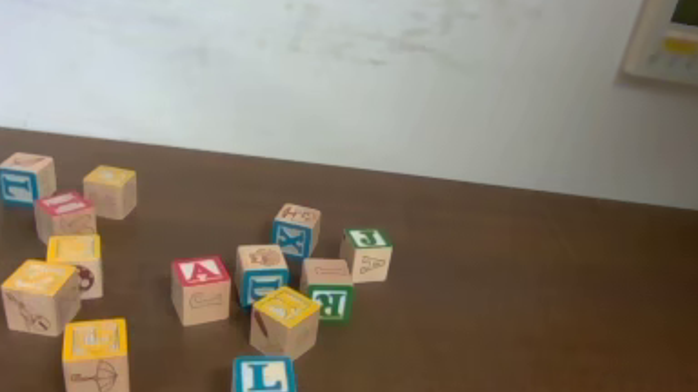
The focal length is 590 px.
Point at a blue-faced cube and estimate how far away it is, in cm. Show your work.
Location: (26, 173)
Opposite edges: (26, 153), (26, 205)
Apparent size = 205 - 153 = 52 px
Actual size ≈ 4.2 cm
Depth = focal length × actual size / apparent size = 590 × 4.2 / 52 = 47.7 cm
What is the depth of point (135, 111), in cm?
60.1
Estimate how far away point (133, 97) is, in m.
0.593
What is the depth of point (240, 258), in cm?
39.3
